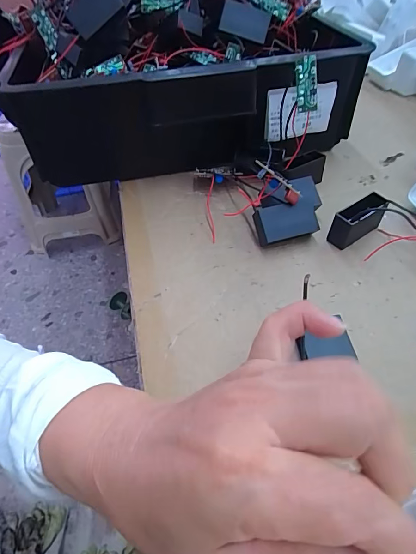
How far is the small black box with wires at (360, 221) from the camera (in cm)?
30.2
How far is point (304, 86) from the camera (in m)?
0.296
